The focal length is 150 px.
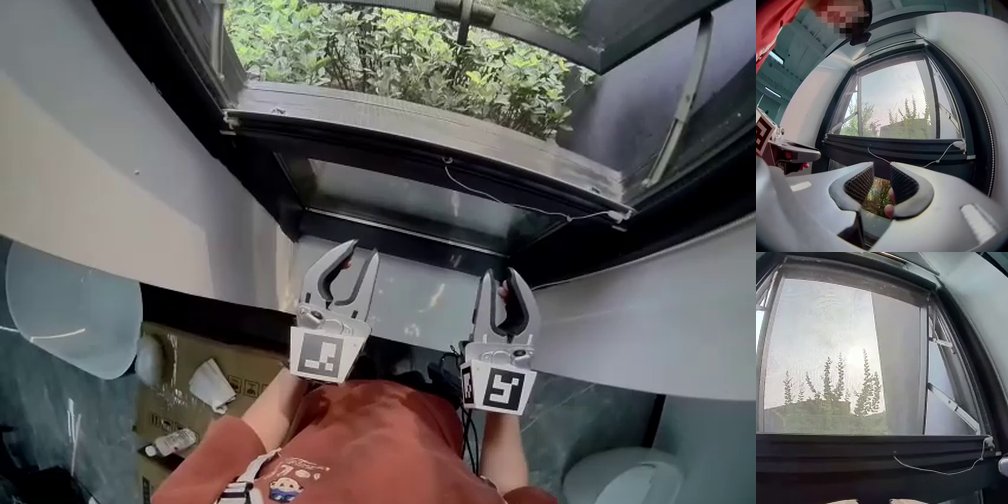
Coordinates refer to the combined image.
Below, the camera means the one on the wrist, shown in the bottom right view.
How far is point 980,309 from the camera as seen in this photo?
550 millimetres

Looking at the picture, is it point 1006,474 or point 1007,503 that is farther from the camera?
point 1007,503

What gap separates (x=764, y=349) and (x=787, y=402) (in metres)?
0.209

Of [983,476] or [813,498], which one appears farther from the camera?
[983,476]

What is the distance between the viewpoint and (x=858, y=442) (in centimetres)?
22.3

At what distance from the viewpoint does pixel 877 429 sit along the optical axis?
619mm

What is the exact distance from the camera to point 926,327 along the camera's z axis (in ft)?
2.454

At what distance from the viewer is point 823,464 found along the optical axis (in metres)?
0.187

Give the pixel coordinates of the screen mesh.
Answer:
(838,356)

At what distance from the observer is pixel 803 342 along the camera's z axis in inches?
22.40

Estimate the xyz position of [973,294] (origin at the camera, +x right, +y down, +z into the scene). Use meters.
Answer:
(0.363, -0.357, 0.588)

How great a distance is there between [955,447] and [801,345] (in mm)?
596

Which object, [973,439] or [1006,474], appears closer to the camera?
[1006,474]

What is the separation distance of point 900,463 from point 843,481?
97 millimetres

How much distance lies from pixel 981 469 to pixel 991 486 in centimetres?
8.0

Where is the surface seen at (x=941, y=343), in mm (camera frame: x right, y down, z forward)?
(254, -158, 671)

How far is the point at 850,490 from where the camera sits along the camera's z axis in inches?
7.24

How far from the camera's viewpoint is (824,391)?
1.855ft
